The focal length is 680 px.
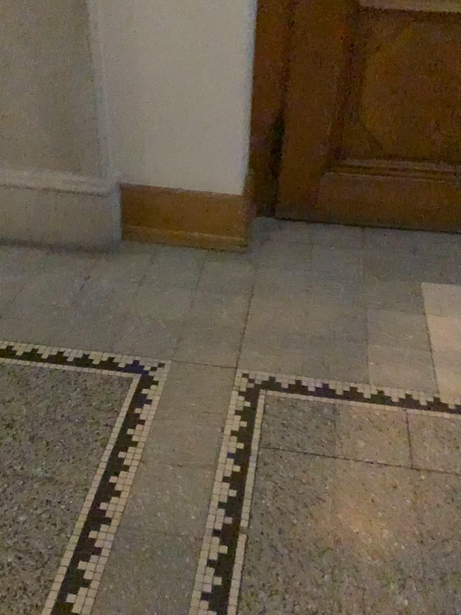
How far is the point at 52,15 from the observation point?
2.14 meters

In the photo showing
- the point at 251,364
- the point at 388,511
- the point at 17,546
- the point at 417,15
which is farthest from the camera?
the point at 417,15

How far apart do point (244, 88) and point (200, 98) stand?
17 cm

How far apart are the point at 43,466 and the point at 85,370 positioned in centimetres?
37

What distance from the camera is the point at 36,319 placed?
225cm

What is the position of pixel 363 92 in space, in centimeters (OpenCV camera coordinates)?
(50, -80, 252)

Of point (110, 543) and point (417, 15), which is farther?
point (417, 15)

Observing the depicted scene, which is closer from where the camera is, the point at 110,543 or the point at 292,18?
the point at 110,543

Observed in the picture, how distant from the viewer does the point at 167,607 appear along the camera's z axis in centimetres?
145

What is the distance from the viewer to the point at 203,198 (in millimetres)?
2564

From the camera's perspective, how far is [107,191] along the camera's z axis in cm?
246

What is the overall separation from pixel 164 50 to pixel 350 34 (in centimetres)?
67

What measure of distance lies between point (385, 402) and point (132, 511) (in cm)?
79

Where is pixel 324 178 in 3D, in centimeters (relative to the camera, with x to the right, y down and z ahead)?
(38, -52, 274)

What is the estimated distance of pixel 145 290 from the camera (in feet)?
7.92

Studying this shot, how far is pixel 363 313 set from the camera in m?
2.35

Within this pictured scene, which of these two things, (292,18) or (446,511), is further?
(292,18)

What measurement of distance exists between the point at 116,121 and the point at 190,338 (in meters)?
0.86

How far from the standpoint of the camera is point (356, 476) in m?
1.76

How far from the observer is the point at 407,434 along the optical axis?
1879 millimetres

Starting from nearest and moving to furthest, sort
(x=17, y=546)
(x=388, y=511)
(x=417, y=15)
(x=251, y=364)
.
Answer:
1. (x=17, y=546)
2. (x=388, y=511)
3. (x=251, y=364)
4. (x=417, y=15)

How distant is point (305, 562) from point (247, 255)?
4.41ft

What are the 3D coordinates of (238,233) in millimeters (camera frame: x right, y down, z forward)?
(30, -288, 2612)
